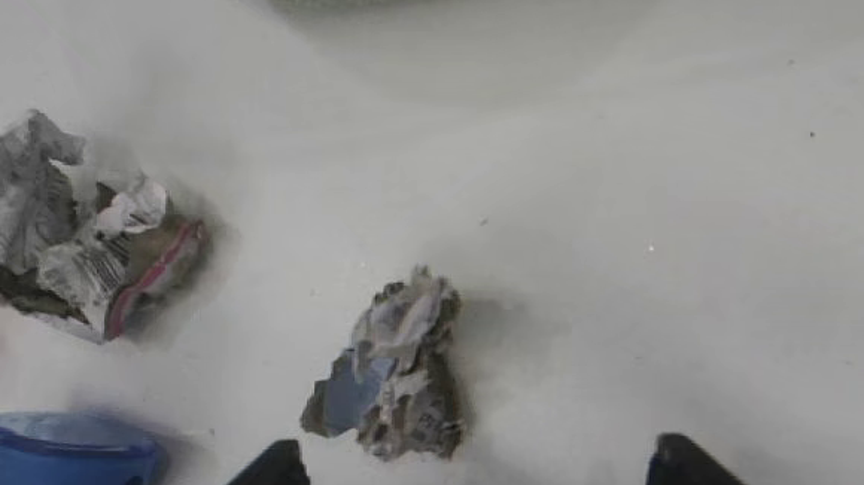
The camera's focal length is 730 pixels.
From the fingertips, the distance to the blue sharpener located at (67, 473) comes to 9 cm.
